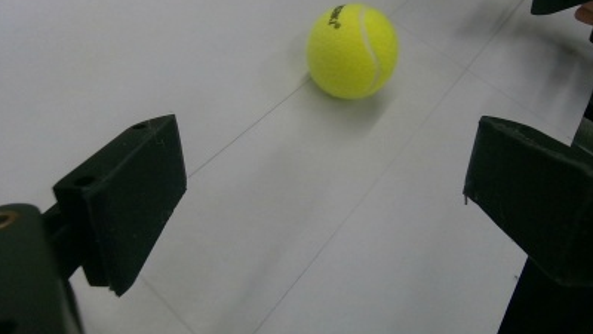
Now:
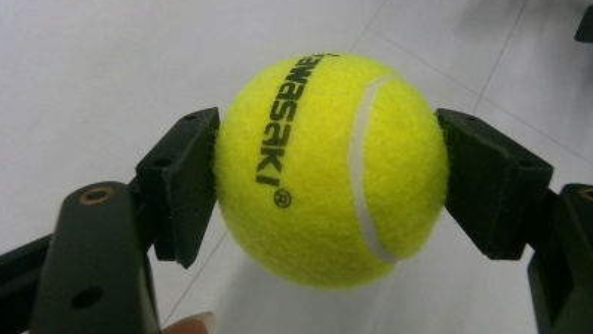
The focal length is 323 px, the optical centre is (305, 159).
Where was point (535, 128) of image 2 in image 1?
[506, 96]
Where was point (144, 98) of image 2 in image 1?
[233, 24]
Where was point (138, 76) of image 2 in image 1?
[231, 12]
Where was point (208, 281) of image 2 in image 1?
[260, 127]
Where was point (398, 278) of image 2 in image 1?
[395, 158]
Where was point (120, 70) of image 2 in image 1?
[221, 7]
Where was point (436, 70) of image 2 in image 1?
[435, 49]
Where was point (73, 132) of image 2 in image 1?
[185, 31]
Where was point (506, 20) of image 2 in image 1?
[488, 32]
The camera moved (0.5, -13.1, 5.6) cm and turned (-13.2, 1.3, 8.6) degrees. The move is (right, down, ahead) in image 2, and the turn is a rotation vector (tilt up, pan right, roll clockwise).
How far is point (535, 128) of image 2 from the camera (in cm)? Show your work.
In image 1: (506, 96)
Lens distortion: small
With the camera's turn undone = (506, 96) rotated by (13.2, -1.3, -8.6) degrees = (495, -17)
Disparity in y = -17 − 128 = -145 px
Pixels from centre = -17 − 159 = -176 px
Depth = (focal length × move down − pixels from centre × move ahead) ÷ disparity = (323 × (-13.1) − (-176) × 5.6) ÷ (-145) = (-4231.3 − (-985.6)) ÷ (-145) = -3245.7 ÷ (-145) = 22.4 cm
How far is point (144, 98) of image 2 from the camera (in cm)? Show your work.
In image 1: (233, 24)
Lens distortion: small
With the camera's turn undone = (233, 24) rotated by (13.2, -1.3, -8.6) degrees = (187, -60)
Disparity in y = -60 − 98 = -158 px
Pixels from centre = -60 − 159 = -219 px
Depth = (focal length × move down − pixels from centre × move ahead) ÷ disparity = (323 × (-13.1) − (-219) × 5.6) ÷ (-158) = (-4231.3 − (-1226.4)) ÷ (-158) = -3004.9 ÷ (-158) = 19.0 cm
